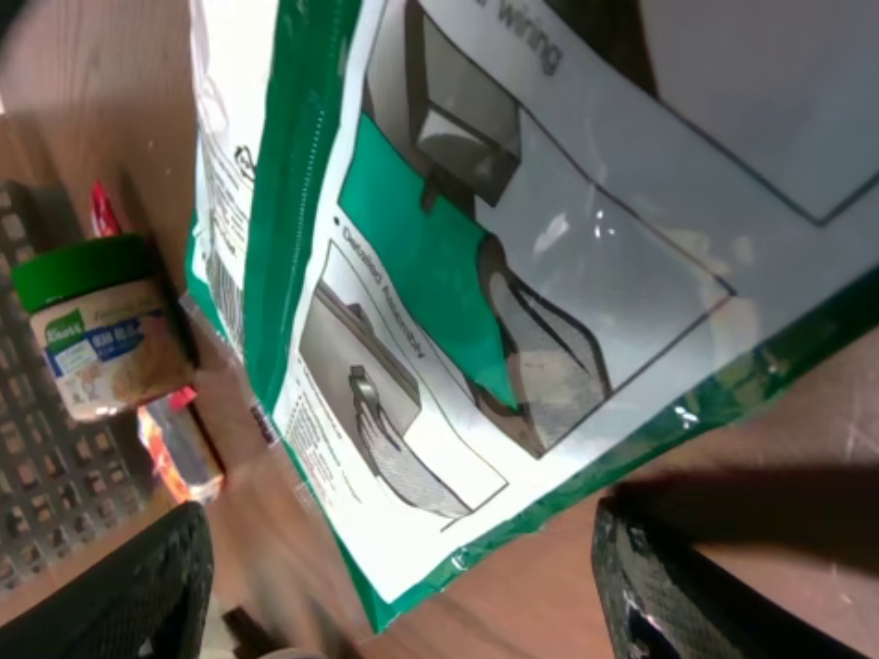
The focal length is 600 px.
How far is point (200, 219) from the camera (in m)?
0.197
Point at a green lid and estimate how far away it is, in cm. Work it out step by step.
Position in the image: (97, 265)
Endpoints: (74, 245), (88, 291)
Size in the image = sqrt((88 - 74)**2 + (291 - 245)**2) = 48 px
Actual size ~ 2.3 cm
Depth = focal length * actual size / size in the image = 600 * 2.3 / 48 = 28.8 cm
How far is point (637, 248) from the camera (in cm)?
6.8
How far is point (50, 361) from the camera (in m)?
0.287
